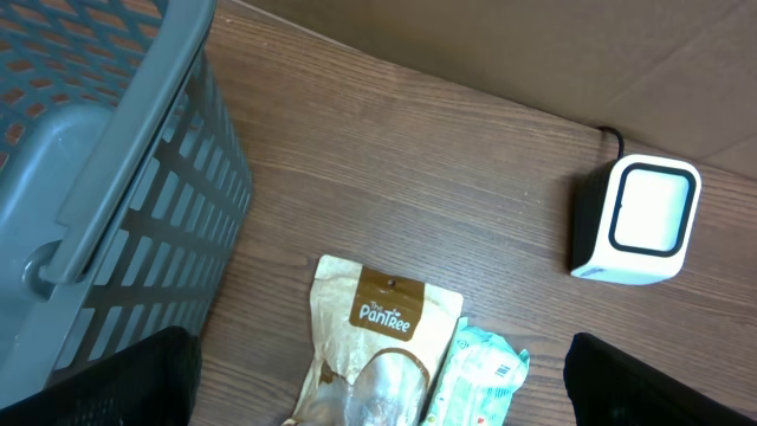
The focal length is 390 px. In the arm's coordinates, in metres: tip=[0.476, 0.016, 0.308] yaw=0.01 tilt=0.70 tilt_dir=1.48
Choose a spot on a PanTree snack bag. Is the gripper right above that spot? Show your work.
PanTree snack bag: at (385, 315)
Where the gripper would land: (352, 319)
Offset right in the picture ≈ 0.031 m
Offset up in the picture ≈ 0.004 m
Picture right, in the arm's axes = (cos(yaw), sin(yaw)) = (cos(0.01), sin(0.01)) = (1.000, 0.010)
Picture up, in the arm's axes = (-sin(yaw), cos(yaw)) = (-0.010, 1.000)
Move = offset right · picture right + offset up · picture up = 0.031 · (1.000, 0.010) + 0.004 · (-0.010, 1.000) = (0.031, 0.004) m
New position = tip + move = (0.476, 0.016) + (0.031, 0.004) = (0.507, 0.020) m
Distance to move = √(0.031² + 0.004²) = 0.031 m
Lined up (within 0.02 m)? 0.031 ≥ 0.02, so no
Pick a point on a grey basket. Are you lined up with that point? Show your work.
Grey basket: at (127, 184)
Where the gripper would land: (352, 319)
Offset right in the picture ≈ -0.094 m
Offset up in the picture ≈ 0.056 m
Picture right, in the arm's axes = (cos(yaw), sin(yaw)) = (cos(0.01), sin(0.01)) = (1.000, 0.010)
Picture up, in the arm's axes = (-sin(yaw), cos(yaw)) = (-0.010, 1.000)
Move = offset right · picture right + offset up · picture up = -0.094 · (1.000, 0.010) + 0.056 · (-0.010, 1.000) = (-0.095, 0.055) m
New position = tip + move = (0.476, 0.016) + (-0.095, 0.055) = (0.381, 0.071) m
Distance to move = √((-0.095)² + 0.055²) = 0.110 m
Lined up (within 0.02 m)? 0.110 ≥ 0.02, so no
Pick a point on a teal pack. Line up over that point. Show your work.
Teal pack: at (485, 370)
Where the gripper would land: (352, 319)
Offset right in the picture ≈ 0.131 m
Offset up in the picture ≈ -0.048 m
Picture right, in the arm's axes = (cos(yaw), sin(yaw)) = (cos(0.01), sin(0.01)) = (1.000, 0.010)
Picture up, in the arm's axes = (-sin(yaw), cos(yaw)) = (-0.010, 1.000)
Move = offset right · picture right + offset up · picture up = 0.131 · (1.000, 0.010) + (-0.048) · (-0.010, 1.000) = (0.131, -0.047) m
New position = tip + move = (0.476, 0.016) + (0.131, -0.047) = (0.607, -0.031) m
Distance to move = √(0.131² + (-0.047)²) = 0.139 m
Lined up to begin with (within 0.02 m)? 0.139 ≥ 0.02, so no
